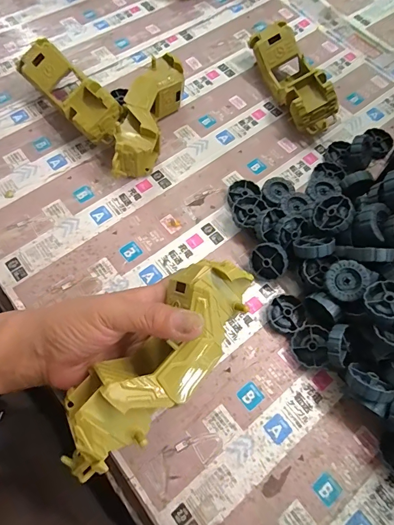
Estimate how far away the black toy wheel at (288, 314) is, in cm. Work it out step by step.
Opposite edges: (285, 294), (285, 334)
Real span ≈ 4.1 cm
Span in the image = 334 − 294 = 40 px
Focal length ≈ 360 px
Depth = focal length × real span ÷ span in the image = 360 × 4.1 ÷ 40 = 36.9 cm
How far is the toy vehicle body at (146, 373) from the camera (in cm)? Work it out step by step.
Opposite edges: (243, 269), (67, 467)
Real span ≈ 18.7 cm
Span in the image = √((243 − 67)² + (467 − 269)²) = 265 px
Depth = focal length × real span ÷ span in the image = 360 × 18.7 ÷ 265 = 25.4 cm
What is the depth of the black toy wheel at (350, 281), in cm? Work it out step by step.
Opposite edges: (324, 281), (371, 281)
Real span ≈ 4.3 cm
Span in the image = 371 − 324 = 47 px
Depth = focal length × real span ÷ span in the image = 360 × 4.3 ÷ 47 = 32.9 cm
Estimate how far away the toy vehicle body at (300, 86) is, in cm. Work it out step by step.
Opposite edges: (256, 33), (327, 128)
Real span ≈ 15.5 cm
Span in the image = √((327 − 256)² + (128 − 33)²) = 119 px
Depth = focal length × real span ÷ span in the image = 360 × 15.5 ÷ 119 = 46.9 cm
